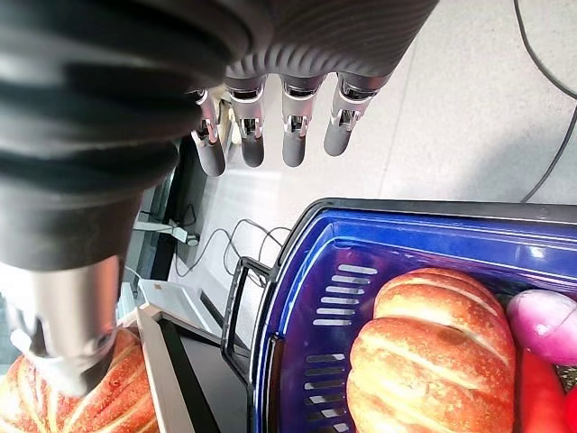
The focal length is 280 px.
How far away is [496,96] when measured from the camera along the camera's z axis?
0.487 m

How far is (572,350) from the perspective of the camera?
0.775 feet

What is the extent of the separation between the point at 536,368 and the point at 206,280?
3.441 ft

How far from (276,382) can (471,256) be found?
22.2cm

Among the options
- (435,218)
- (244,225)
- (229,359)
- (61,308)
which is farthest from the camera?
(244,225)

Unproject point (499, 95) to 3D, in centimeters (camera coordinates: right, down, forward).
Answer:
(38.1, -22.7, 48.3)

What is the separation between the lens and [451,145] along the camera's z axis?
52.6cm

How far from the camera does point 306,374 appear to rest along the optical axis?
12.83 inches

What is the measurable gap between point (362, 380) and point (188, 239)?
1.207 metres

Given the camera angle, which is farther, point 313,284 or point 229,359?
point 229,359

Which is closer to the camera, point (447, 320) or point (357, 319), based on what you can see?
point (447, 320)

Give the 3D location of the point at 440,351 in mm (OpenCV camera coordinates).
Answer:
(127, 94, 220)

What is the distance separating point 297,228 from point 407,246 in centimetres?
10.5

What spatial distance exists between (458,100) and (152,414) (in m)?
0.704

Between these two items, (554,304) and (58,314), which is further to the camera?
(554,304)

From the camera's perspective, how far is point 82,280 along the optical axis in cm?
5.0

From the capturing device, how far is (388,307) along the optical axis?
275mm

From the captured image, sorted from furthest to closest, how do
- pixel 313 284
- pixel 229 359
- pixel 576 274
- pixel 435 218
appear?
pixel 229 359, pixel 313 284, pixel 435 218, pixel 576 274

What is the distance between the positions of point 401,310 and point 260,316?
146mm

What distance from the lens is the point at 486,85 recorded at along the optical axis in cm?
50.2

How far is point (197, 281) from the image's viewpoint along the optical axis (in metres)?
1.234

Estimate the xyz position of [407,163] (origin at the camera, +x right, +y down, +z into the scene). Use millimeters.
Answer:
(271, -134, 584)

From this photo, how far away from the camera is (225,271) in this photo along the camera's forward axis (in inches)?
41.56
